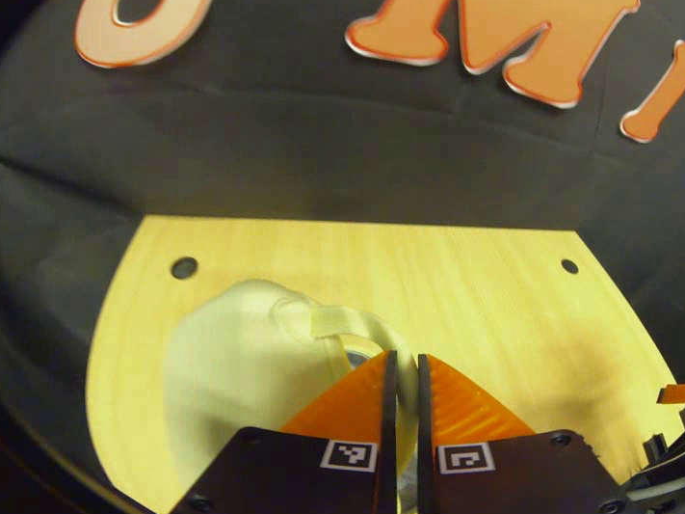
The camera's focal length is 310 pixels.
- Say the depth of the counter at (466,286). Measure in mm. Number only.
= 588
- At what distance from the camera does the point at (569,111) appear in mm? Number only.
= 351
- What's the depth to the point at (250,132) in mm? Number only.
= 418
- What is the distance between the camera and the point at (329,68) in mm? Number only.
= 324
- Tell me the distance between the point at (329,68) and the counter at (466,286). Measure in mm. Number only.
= 513
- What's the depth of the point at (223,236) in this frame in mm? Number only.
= 613
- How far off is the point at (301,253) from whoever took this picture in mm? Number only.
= 613
